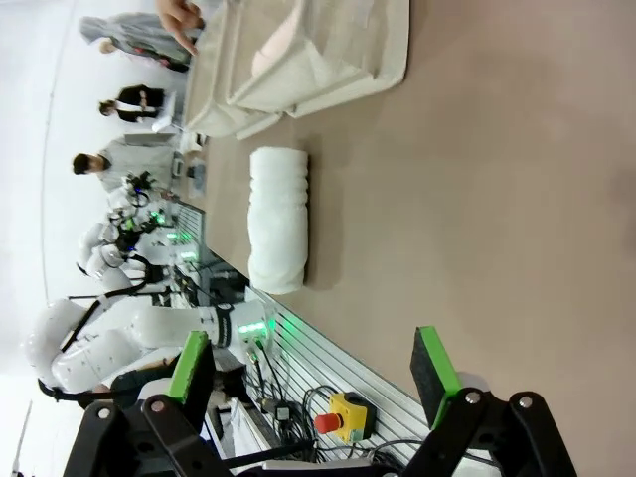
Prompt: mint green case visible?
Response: No.

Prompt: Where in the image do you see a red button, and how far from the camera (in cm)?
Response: (325, 423), 59 cm

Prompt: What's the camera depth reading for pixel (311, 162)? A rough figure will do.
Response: About 52 cm.

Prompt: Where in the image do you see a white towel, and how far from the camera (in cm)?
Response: (279, 220), 49 cm

